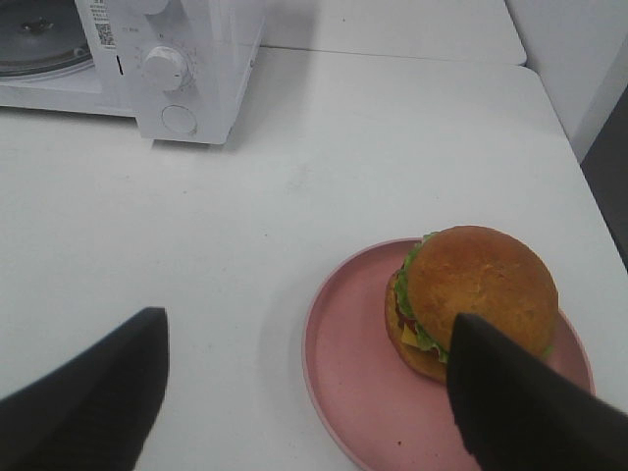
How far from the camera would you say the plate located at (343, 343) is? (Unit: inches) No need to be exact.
15
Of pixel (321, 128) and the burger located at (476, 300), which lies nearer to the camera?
burger located at (476, 300)
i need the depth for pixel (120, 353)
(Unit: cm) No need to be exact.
9
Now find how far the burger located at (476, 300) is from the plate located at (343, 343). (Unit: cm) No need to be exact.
12
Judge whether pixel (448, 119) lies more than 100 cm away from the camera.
no
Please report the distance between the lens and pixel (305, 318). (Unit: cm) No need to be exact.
37
